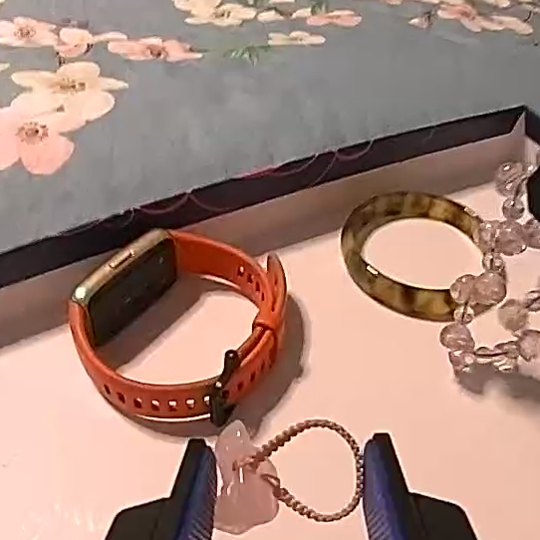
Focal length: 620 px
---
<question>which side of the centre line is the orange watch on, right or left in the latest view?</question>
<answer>Left.</answer>
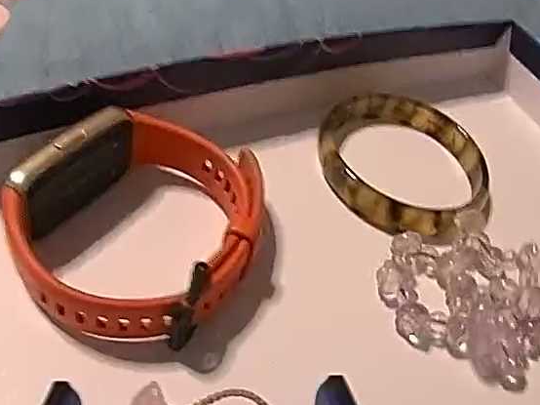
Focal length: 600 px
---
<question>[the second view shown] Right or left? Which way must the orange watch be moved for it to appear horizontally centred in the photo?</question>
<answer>Right.</answer>
